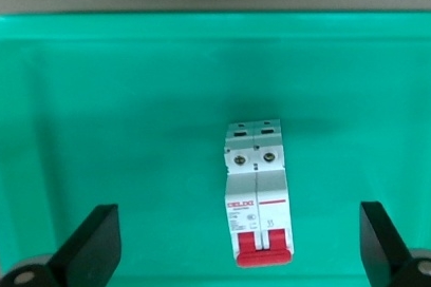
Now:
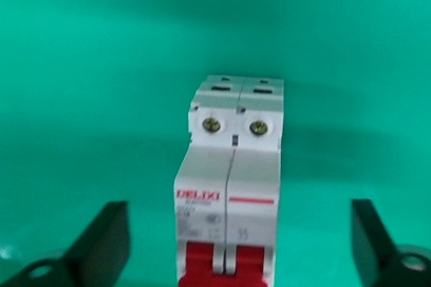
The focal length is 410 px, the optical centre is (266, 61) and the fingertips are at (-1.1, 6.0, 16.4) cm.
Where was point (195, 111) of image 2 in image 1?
[228, 153]
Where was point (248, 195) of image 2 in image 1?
[270, 199]
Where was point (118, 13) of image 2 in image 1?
[163, 94]
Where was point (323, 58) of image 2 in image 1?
[303, 101]
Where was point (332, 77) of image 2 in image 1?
[310, 112]
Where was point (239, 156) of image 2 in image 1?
[260, 176]
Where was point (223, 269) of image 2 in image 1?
[262, 246]
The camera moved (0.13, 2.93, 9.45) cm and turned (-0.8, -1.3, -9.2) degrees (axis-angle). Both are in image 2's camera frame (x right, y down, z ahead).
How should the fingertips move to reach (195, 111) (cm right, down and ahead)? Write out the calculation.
Match in image 1: (228, 153)
Lens distortion: small
Without the rotation = (228, 153) rotated by (0.8, 1.3, 9.2) degrees = (224, 140)
Shift in x = 224 - 195 = 29 px
Pixels from centre = 224 - 266 = -42 px
Depth = (focal length · move right - pixels from centre · move ahead) / shift = (410 · 0.13 - (-42) · 9.45) / 29 = (53.3 - (-396.9)) / 29 = 450.2 / 29 = 15.5 cm
Right of the camera = (x - centre x) · depth / focal length = (195 - 266) · 15.5 / 410 = -2.7 cm
Down from the camera = (y - centre y) · depth / focal length = (111 - 61) · 15.5 / 410 = 1.9 cm
Offset = (right, down, depth) - fingertips = (-2.7, 1.9, 15.5) - (-1.1, 6.0, 16.4) = (-1.6, -4.1, -0.9) cm
Between the fingers? no
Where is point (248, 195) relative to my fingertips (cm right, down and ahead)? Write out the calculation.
Match in image 1: (270, 199)
Lens distortion: small
Without the rotation = (270, 199) rotated by (0.8, 1.3, 9.2) degrees = (258, 192)
Shift in x = 258 - 248 = 10 px
Pixels from centre = 258 - 266 = -8 px
Depth = (focal length · move right - pixels from centre · move ahead) / shift = (410 · 0.13 - (-8) · 9.45) / 10 = (53.3 - (-75.6)) / 10 = 128.9 / 10 = 12.9 cm
Right of the camera = (x - centre x) · depth / focal length = (248 - 266) · 12.9 / 410 = -0.6 cm
Down from the camera = (y - centre y) · depth / focal length = (195 - 61) · 12.9 / 410 = 4.2 cm
Offset = (right, down, depth) - fingertips = (-0.6, 4.2, 12.9) - (-1.1, 6.0, 16.4) = (0.5, -1.8, -3.5) cm
Between the fingers? no
